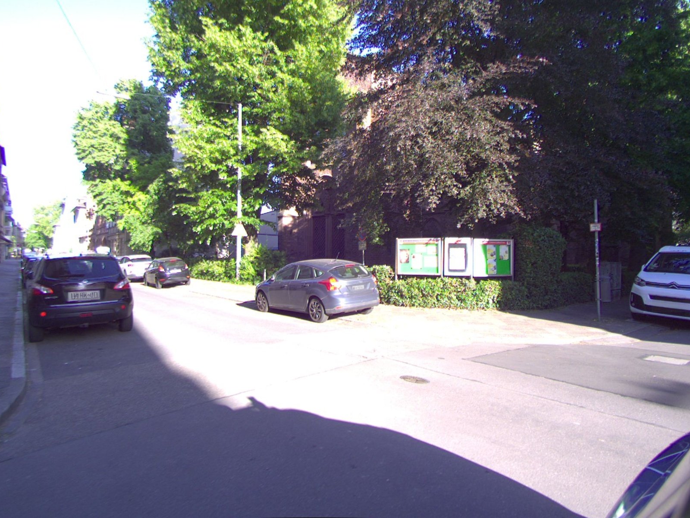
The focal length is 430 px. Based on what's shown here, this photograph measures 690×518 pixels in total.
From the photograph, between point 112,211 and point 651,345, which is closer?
point 651,345

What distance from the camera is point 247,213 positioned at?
78.7 feet

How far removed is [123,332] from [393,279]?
304 inches

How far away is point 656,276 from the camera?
36.6 ft

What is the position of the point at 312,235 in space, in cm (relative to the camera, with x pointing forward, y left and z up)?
(3873, 301, 208)

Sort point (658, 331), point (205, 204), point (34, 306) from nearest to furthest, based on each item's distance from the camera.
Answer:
point (34, 306) < point (658, 331) < point (205, 204)

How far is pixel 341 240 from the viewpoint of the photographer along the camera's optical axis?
119ft

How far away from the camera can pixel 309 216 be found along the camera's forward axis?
38.7 meters

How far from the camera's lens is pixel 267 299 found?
12.2 m

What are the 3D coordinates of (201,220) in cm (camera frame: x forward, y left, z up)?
(2388, 822, 212)

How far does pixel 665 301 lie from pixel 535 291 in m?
2.89

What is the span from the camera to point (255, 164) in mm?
21352

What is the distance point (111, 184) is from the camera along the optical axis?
33669 millimetres

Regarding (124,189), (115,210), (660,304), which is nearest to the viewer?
(660,304)

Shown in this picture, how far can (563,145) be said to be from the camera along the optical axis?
13.5m

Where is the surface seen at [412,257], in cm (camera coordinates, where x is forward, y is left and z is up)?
(1319, -201, 3)

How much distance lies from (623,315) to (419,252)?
18.0 feet

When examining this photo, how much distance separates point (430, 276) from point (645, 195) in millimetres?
7922

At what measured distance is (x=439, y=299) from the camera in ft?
41.4

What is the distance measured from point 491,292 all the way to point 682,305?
164 inches

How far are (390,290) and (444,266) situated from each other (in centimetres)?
174

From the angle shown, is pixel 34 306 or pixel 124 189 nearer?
pixel 34 306

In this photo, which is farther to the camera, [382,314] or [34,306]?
[382,314]
